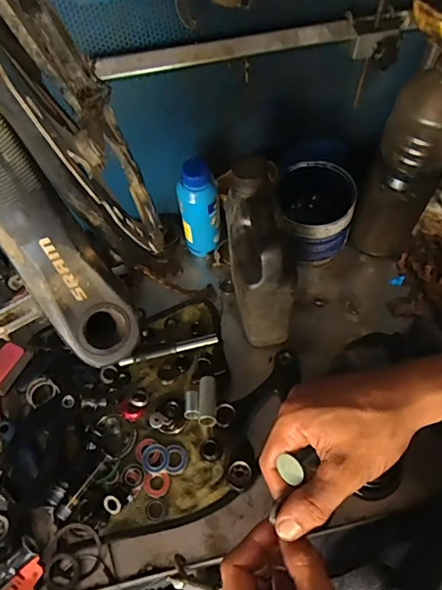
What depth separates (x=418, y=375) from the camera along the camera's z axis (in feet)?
1.058

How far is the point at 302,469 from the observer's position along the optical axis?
0.327 metres

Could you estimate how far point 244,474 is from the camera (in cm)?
48.6

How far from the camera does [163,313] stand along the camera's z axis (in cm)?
60.3

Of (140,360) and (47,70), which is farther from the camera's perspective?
(140,360)

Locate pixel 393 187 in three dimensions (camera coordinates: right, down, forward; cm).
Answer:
(18.8, -11.7, 50.9)

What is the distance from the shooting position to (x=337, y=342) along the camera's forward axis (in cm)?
57.1

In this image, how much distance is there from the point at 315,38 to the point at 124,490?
0.491m

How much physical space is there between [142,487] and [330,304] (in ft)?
1.026

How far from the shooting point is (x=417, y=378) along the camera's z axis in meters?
0.321

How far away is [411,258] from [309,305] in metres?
0.151

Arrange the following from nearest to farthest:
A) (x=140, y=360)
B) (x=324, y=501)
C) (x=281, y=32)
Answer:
(x=324, y=501)
(x=281, y=32)
(x=140, y=360)

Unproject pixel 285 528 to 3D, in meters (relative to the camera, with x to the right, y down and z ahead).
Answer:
(0.043, 0.157, 0.315)

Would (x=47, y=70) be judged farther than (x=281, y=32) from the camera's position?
No

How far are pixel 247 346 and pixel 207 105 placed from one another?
29.3 cm

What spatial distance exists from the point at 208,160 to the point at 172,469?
0.376m

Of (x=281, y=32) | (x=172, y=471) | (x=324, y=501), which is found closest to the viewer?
(x=324, y=501)

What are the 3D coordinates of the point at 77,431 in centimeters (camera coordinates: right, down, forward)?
(-16.2, 15.4, 52.8)

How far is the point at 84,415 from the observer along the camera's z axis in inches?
21.25

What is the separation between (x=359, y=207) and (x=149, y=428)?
0.364 m

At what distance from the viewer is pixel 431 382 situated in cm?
31.6

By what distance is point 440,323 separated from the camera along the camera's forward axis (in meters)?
0.528

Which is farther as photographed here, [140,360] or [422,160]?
[140,360]
